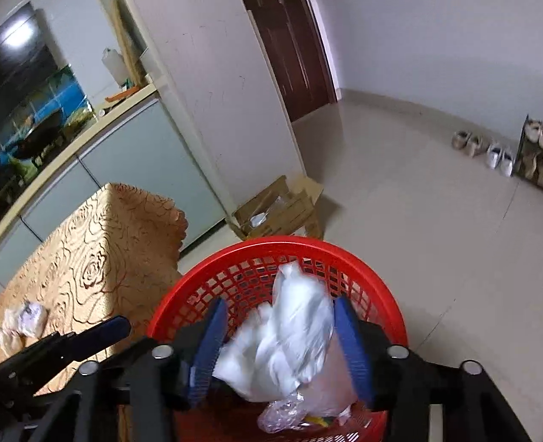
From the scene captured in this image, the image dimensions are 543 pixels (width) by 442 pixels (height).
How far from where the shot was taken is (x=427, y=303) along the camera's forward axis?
0.720 m

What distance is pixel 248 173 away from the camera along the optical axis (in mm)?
916

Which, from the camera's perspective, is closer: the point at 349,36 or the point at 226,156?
the point at 226,156

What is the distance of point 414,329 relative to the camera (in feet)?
2.230

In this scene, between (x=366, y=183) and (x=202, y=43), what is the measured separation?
94.7 cm

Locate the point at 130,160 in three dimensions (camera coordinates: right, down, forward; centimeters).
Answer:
(-54.5, -24.0, 89.2)

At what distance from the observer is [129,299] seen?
0.279 metres

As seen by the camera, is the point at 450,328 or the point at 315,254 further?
the point at 450,328

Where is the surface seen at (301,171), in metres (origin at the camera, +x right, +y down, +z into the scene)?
(0.123, -0.200, 1.054)

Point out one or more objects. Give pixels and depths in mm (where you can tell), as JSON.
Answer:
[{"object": "white bag", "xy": [287, 333]}, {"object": "red basket", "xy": [390, 312], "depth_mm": 151}]

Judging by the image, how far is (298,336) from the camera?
0.494ft

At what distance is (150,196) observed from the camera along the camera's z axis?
0.588 meters

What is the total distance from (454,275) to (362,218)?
45.5 cm

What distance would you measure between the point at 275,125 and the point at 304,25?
4.389 ft

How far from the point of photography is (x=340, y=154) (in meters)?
1.435

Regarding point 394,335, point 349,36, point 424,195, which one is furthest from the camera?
point 349,36

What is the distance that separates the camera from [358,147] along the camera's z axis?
1438mm

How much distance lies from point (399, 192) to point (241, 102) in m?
0.792
